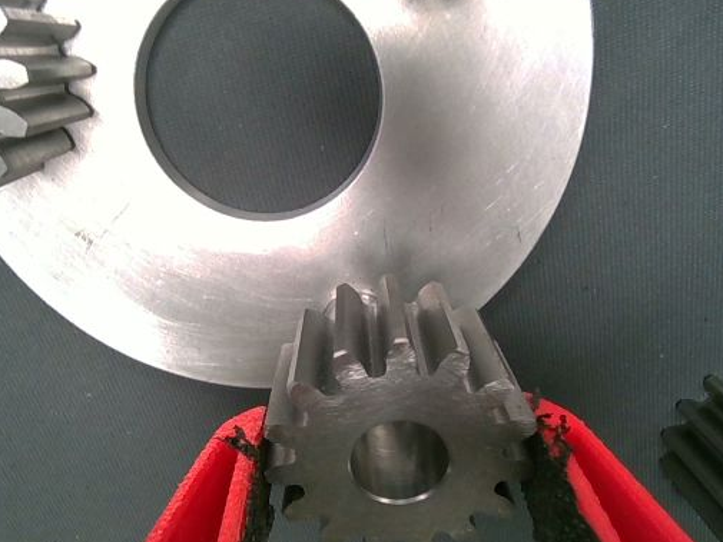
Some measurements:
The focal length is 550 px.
Query: i need the depth for the smaller gear at 397,441
Answer in m. Just the number.
Result: 0.091
Query: Could you check if the surface at 569,496 is closer to the camera than 0.16 meters? Answer yes or no.
Result: Yes
Query: The round steel plate at 481,176 is how far from the camera, in m? Just the number.
Result: 0.120
Query: What distance separates the surface at 433,50 from the camera, in m? Just the number.
Result: 0.110
